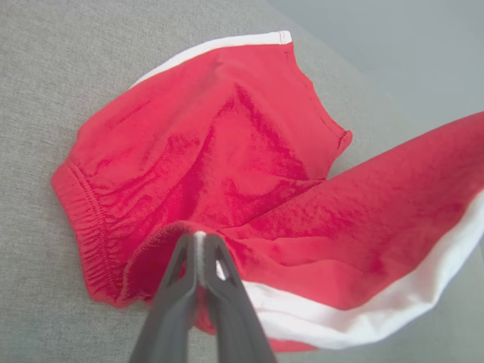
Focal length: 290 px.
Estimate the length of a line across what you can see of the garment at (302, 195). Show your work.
Physical span ≈ 21.5 cm
Endpoints: (76, 142), (480, 237)
Apparent span = √((480 − 76)² + (237 − 142)²) = 415 px
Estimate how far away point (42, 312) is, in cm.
15.2
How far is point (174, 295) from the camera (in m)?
0.079
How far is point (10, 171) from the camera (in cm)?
15.3
